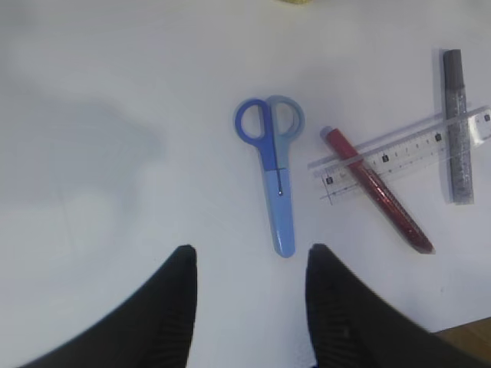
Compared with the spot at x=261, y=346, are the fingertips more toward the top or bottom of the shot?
Top.
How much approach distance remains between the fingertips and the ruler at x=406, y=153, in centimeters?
18.7 cm.
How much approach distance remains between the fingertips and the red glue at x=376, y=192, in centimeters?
17.0 cm.
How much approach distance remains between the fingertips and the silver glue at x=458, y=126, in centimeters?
20.5 cm.
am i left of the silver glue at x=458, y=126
Yes.
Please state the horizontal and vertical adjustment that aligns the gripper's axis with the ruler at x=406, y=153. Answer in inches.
Right 4.9 in / down 0.9 in.
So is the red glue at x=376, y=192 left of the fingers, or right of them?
Right.
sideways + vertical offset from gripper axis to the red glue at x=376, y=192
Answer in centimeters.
Right 9.9 cm / down 4.9 cm.
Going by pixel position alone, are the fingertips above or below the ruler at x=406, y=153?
Below.
